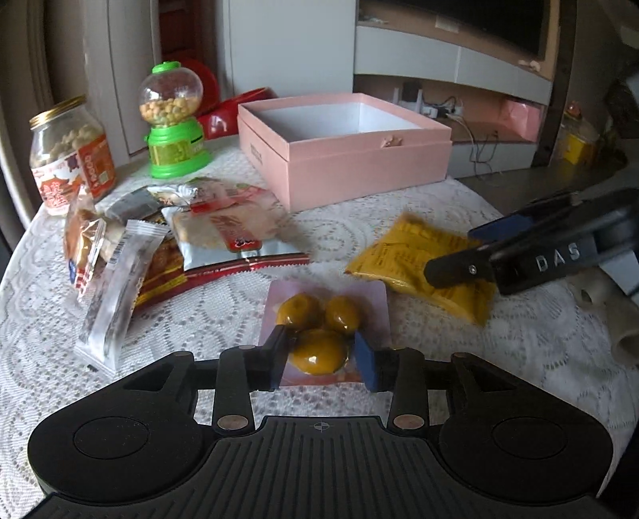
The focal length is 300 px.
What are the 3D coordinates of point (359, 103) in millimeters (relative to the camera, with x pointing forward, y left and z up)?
(420, -63, 250)

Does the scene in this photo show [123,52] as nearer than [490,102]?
Yes

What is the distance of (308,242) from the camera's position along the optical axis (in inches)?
9.16

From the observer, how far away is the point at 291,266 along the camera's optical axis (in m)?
0.213

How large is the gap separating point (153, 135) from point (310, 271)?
0.283 m

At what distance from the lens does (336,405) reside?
0.454 ft

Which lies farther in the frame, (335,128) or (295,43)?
(295,43)

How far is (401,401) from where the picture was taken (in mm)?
70

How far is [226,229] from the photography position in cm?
20.2

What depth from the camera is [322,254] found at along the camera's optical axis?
0.735 ft

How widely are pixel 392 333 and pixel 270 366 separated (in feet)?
0.321

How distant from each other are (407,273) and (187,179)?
0.917 feet

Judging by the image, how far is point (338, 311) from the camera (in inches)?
6.09

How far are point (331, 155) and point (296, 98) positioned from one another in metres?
0.201

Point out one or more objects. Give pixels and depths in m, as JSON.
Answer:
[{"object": "pink box", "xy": [360, 176], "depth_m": 0.270}, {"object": "egg-yolk pack", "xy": [324, 331], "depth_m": 0.146}]

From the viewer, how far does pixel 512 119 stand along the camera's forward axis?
5.264 ft

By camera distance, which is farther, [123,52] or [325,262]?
[123,52]

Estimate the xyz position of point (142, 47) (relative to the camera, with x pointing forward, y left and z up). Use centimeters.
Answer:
(50.4, 44.4, 54.2)
